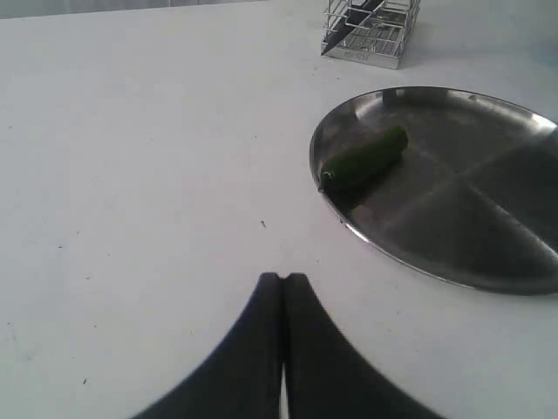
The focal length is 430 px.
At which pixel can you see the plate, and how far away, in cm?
(453,223), 32.6 cm

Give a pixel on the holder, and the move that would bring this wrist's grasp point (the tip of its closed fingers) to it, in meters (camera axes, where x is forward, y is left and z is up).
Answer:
(370, 33), offset (0.505, -0.133, 0.258)

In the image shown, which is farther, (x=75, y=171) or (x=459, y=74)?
(x=459, y=74)

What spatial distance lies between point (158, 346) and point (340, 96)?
1.117 ft

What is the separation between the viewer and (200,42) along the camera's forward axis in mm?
607

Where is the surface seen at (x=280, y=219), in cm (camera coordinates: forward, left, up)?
(32.9, -0.2, -2.3)

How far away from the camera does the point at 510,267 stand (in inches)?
11.62

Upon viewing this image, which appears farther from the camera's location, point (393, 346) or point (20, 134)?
point (20, 134)

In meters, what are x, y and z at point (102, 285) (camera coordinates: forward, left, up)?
(0.278, 0.113, -0.061)

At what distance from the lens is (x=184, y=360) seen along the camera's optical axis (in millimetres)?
240

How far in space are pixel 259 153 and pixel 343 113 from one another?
96 mm

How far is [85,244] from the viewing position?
304mm

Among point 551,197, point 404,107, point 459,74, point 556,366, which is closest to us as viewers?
point 556,366

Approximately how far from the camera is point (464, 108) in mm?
438

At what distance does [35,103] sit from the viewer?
17.99 inches

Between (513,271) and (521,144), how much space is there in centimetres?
15.4

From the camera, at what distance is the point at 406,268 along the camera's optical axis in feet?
0.97

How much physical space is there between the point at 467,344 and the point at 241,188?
0.20m

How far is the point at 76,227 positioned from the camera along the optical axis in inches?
12.48
